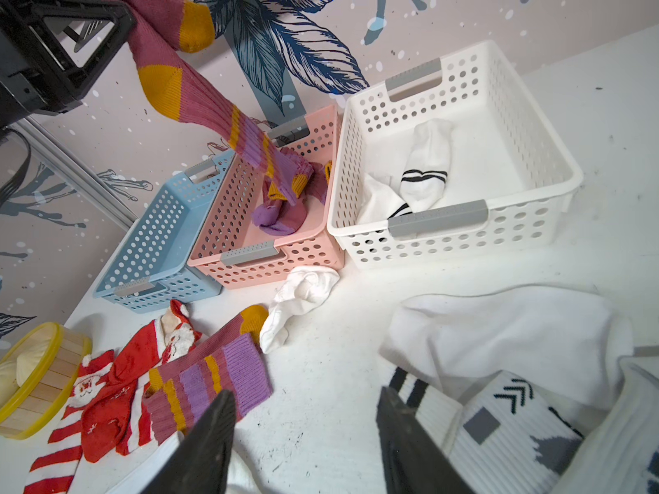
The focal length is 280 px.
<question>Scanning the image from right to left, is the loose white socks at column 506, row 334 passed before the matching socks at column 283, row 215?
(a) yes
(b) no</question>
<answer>(a) yes</answer>
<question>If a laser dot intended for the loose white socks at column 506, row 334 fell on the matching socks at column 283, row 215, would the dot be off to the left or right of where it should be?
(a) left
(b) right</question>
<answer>(a) left</answer>
